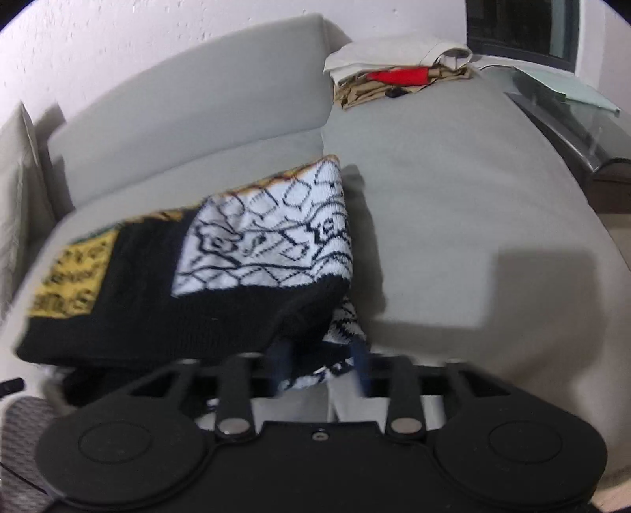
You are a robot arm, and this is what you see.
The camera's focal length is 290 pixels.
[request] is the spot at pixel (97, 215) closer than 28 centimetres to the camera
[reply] No.
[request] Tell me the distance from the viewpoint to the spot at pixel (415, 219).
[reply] 25.1 centimetres.
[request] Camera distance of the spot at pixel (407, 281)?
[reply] 22.4 centimetres.
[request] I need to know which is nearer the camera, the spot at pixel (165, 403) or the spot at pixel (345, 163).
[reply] The spot at pixel (165, 403).
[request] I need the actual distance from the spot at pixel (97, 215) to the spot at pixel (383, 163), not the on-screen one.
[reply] 60.2 centimetres.
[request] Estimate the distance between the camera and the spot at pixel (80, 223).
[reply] 51.8 centimetres.
